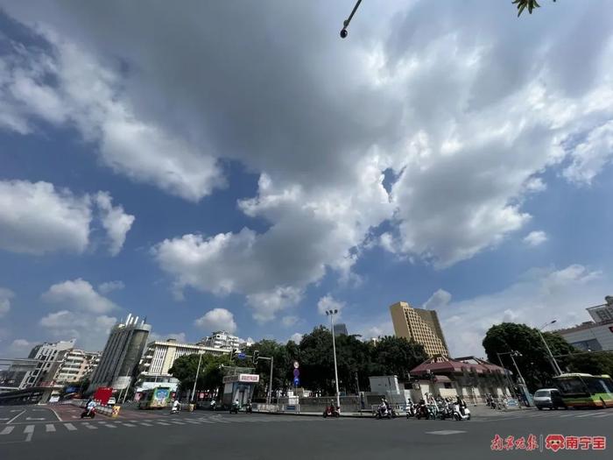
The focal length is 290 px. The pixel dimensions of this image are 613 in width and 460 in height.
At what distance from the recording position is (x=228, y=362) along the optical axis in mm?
63156

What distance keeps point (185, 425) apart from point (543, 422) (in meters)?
20.3

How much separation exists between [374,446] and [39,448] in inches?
438

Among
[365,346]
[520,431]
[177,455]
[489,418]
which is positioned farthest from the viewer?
[365,346]

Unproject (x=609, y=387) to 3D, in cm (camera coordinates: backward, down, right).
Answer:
(-2581, 1397, 2688)

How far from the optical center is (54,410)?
40.6m

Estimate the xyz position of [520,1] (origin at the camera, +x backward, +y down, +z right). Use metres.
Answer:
(-4.27, -3.35, 3.14)

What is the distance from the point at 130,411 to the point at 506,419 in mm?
43427

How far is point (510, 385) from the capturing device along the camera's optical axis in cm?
4922

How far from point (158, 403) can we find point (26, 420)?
77.9 ft

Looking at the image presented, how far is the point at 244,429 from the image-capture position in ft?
50.3

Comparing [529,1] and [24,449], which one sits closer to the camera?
[529,1]

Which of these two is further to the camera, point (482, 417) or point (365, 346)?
point (365, 346)

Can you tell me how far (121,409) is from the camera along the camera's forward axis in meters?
43.1

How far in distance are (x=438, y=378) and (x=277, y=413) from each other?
19.6m

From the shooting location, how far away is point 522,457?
7.20m

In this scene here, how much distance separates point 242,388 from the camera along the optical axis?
135 ft

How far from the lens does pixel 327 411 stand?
2786 centimetres

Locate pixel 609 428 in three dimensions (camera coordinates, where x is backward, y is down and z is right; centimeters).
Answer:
(-1175, 798, 1220)

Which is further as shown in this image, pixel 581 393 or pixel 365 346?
pixel 365 346

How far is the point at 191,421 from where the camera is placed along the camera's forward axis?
21.2 metres

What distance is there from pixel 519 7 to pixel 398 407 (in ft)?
102

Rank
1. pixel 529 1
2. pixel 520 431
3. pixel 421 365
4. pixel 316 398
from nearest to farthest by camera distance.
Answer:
pixel 529 1 < pixel 520 431 < pixel 316 398 < pixel 421 365
